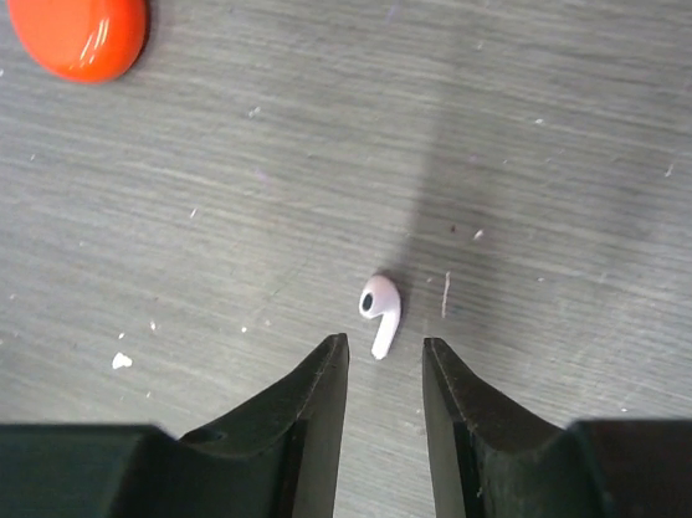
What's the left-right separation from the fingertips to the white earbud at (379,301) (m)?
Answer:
0.002 to the left
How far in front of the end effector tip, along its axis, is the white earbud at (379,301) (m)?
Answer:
0.027
